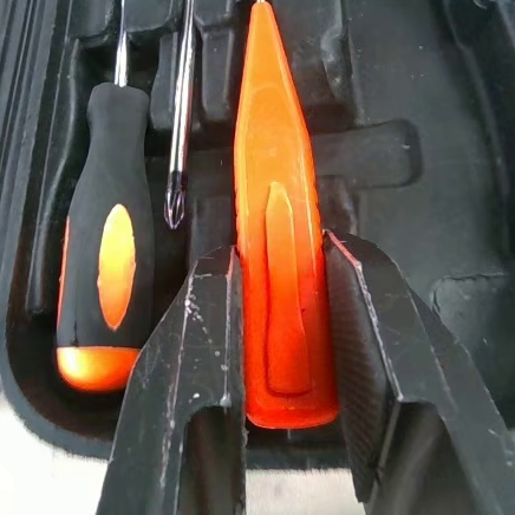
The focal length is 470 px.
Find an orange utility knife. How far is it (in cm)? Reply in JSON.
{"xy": [291, 385], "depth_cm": 8.3}
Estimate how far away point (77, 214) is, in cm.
11.8
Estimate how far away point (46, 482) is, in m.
0.116
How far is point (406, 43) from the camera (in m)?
0.123
